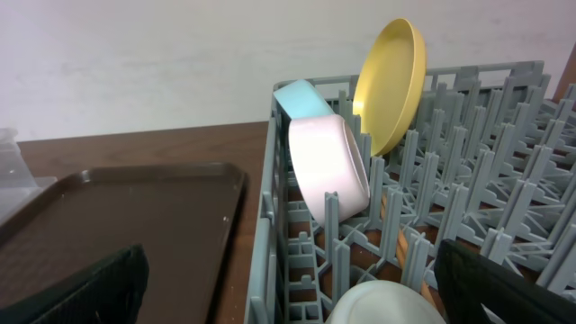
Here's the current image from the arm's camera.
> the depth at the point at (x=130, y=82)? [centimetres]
About 57.2 centimetres
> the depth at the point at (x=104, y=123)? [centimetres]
About 61.6 centimetres
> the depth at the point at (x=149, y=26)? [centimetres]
About 52.2 centimetres
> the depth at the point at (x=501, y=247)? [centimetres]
About 19.1 centimetres
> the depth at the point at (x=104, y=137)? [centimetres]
About 61.5 centimetres
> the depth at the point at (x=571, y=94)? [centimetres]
About 41.8 centimetres
